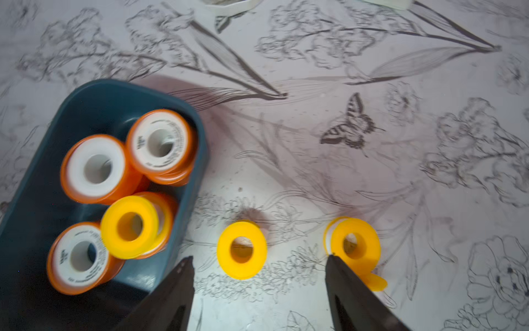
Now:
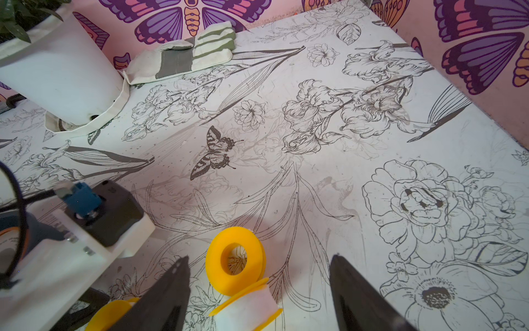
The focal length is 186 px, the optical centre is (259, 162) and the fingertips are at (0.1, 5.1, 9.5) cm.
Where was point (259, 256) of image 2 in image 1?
[376, 255]
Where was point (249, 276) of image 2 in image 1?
[363, 266]
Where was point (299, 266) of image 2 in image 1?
[392, 272]
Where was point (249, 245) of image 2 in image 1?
[371, 243]
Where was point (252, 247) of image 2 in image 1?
[373, 246]
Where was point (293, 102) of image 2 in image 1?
[453, 118]
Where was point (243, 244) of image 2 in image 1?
[366, 239]
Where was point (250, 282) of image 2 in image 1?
[363, 270]
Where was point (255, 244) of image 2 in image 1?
[377, 246]
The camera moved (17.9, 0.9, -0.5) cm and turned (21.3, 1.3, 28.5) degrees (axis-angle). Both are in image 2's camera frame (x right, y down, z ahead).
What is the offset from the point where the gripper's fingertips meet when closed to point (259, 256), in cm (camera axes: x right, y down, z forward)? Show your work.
Match in image 1: (376, 255)
Lens distortion: small
With the camera's turn undone = (376, 255) rotated by (-21.3, -1.3, -28.5) degrees = (451, 267)
Shift in x = 451 - 259 = 192 px
Pixels from centre = 451 - 259 = 192 px
Depth = (focal length * move right - pixels from centre * move ahead) / shift = (186 * 17.9 - 192 * (-0.5)) / 192 = (3329.4 - (-96)) / 192 = 3425.4 / 192 = 17.8 cm
Right of the camera ≈ -0.1 cm
Down from the camera ≈ 8.5 cm
From the fingertips = (right, down, depth) - fingertips = (-0.1, 8.5, 17.8) - (0.1, 5.1, 9.5) = (-0.2, 3.4, 8.3) cm
Would closing now pinch that exact spot? no
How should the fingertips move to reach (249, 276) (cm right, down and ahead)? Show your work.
Match in image 1: (363, 266)
Lens distortion: small
With the camera's turn undone = (363, 266) rotated by (-21.3, -1.3, -28.5) degrees = (450, 289)
Shift in x = 450 - 249 = 201 px
Pixels from centre = 450 - 259 = 191 px
Depth = (focal length * move right - pixels from centre * move ahead) / shift = (186 * 17.9 - 191 * (-0.5)) / 201 = (3329.4 - (-95.5)) / 201 = 3424.9 / 201 = 17.0 cm
Right of the camera ≈ -1.0 cm
Down from the camera ≈ 9.7 cm
From the fingertips = (right, down, depth) - fingertips = (-1.0, 9.7, 17.0) - (0.1, 5.1, 9.5) = (-1.1, 4.6, 7.5) cm
Would closing now pinch that exact spot? no
